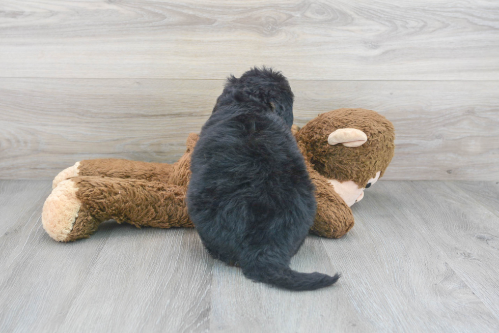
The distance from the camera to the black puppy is 0.862m.
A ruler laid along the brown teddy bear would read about 0.608m.
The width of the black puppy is 0.177m.
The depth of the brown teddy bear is 1.010m.
